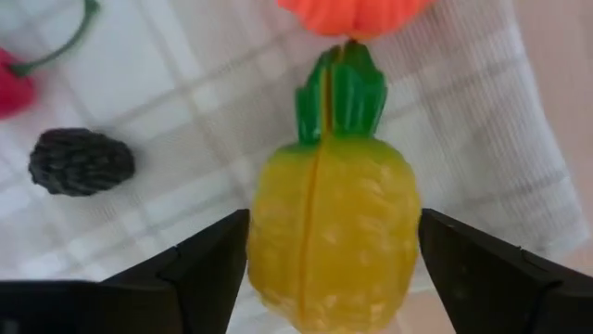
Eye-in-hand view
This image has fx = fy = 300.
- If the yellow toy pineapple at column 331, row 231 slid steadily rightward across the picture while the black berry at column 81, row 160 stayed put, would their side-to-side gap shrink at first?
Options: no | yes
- no
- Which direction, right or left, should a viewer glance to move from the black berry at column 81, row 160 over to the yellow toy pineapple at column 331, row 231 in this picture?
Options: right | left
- right
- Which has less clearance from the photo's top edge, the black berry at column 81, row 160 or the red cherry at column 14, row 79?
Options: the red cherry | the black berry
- the red cherry
